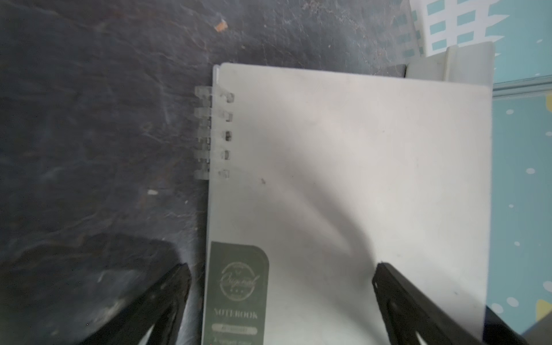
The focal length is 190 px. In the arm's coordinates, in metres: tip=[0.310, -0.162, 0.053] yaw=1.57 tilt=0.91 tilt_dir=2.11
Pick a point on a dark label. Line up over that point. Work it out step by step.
Dark label: at (237, 286)
Spot straight below the gripper: (266, 269)
Error right in the image ~ -0.009 m
Error up in the image ~ -0.009 m
Image right, in the arm's axes = (cos(yaw), sin(yaw)) = (cos(1.57), sin(1.57)) = (0.001, 1.000)
Image up, in the arm's axes = (-sin(yaw), cos(yaw)) = (-1.000, 0.001)
Move = error right * image right + error up * image up = -0.009 * (0.001, 1.000) + (-0.009) * (-1.000, 0.001) = (0.009, -0.009) m
New position = tip + move = (0.310, -0.162) + (0.009, -0.009) = (0.319, -0.171) m
Length of the move = sqrt(0.009**2 + (-0.009)**2) = 0.013 m
Lined up before the move (within 0.02 m)? 0.013 < 0.02, so yes
